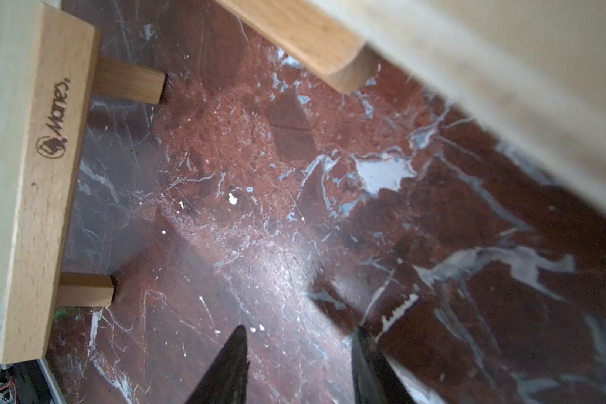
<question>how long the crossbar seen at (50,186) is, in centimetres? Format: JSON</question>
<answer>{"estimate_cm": 18.7}</answer>
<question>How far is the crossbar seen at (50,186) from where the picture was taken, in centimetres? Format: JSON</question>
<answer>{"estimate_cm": 12.6}</answer>
